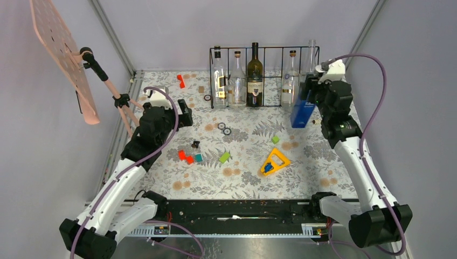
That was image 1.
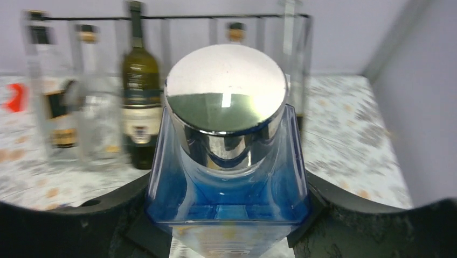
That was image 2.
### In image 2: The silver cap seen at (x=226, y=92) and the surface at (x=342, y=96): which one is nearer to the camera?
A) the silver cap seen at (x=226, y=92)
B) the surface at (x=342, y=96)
A) the silver cap seen at (x=226, y=92)

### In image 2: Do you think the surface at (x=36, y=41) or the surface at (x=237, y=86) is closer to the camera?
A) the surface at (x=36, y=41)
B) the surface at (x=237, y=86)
B) the surface at (x=237, y=86)

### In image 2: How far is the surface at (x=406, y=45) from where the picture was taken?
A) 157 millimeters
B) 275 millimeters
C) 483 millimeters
C) 483 millimeters

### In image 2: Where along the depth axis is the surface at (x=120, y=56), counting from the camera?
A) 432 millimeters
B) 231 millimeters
A) 432 millimeters

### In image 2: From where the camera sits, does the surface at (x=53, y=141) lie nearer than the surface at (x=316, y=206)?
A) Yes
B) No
B) No

